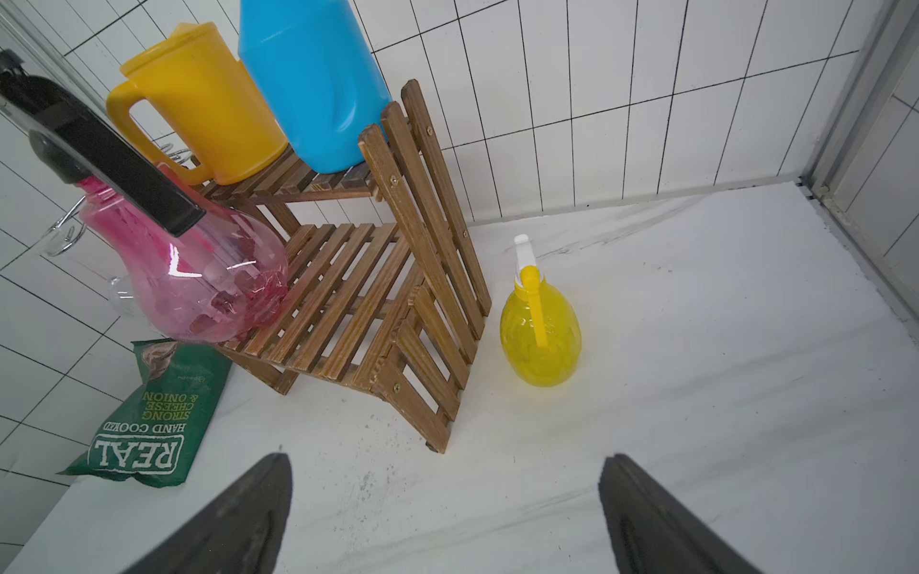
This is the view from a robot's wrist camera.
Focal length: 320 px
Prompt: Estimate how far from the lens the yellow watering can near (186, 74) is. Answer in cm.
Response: around 29.8 cm

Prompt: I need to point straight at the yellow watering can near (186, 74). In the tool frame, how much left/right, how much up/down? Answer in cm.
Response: left 24.4 cm / up 12.0 cm

